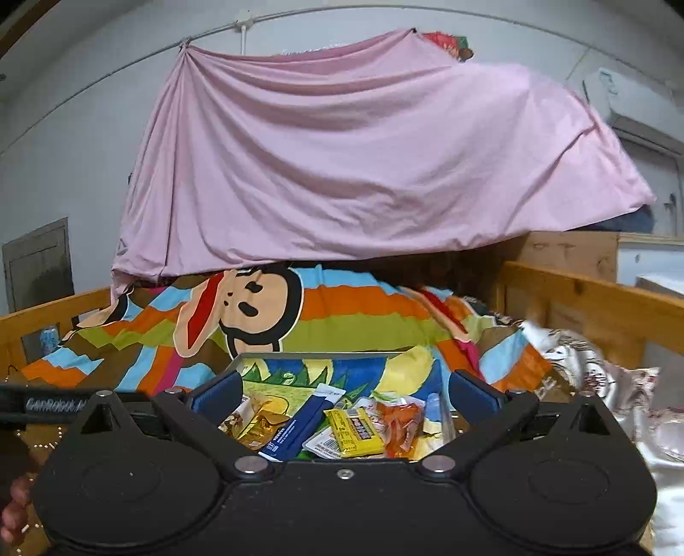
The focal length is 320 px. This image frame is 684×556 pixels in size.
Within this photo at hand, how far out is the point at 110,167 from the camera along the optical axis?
3.491 ft

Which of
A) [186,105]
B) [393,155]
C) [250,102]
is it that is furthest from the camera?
[186,105]

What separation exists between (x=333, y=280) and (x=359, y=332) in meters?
0.166

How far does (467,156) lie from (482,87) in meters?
0.198

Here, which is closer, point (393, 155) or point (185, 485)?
point (185, 485)

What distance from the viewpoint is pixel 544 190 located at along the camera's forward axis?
0.570 meters

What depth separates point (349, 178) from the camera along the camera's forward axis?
2.334ft

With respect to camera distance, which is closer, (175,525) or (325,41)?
(175,525)

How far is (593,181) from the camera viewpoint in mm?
511

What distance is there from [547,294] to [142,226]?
1.090 metres

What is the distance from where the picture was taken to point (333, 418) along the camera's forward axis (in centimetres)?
39.4

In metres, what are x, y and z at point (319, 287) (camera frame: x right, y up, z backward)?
(-0.059, 0.018, -0.699)

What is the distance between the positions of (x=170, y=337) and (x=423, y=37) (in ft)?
4.313

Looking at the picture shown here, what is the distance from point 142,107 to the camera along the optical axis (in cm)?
100.5

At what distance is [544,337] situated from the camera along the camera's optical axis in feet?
1.280

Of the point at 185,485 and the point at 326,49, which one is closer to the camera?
the point at 185,485

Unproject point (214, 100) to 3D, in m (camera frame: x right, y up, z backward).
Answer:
(-0.447, 0.660, -0.871)

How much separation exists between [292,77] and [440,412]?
94.9 cm

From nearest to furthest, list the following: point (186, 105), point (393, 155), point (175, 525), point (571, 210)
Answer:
point (175, 525)
point (571, 210)
point (393, 155)
point (186, 105)

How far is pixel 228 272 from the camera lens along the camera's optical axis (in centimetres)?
76.4

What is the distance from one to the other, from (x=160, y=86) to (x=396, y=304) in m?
1.335

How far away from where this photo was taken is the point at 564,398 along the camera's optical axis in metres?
0.288

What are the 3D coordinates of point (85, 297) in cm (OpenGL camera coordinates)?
(-73.8, -0.5, -68.1)
